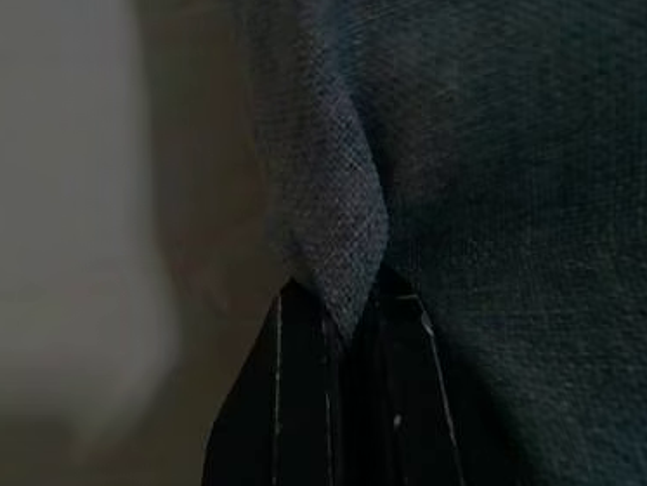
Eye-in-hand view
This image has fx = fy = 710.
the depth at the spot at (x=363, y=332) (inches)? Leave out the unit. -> 3.5
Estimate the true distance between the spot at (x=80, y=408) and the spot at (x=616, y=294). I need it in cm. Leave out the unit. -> 13.3
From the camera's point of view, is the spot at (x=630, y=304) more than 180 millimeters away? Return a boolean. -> false
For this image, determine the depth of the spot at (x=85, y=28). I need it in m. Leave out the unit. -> 0.235
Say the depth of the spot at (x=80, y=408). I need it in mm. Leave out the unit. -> 171
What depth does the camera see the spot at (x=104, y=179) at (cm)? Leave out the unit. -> 20.7
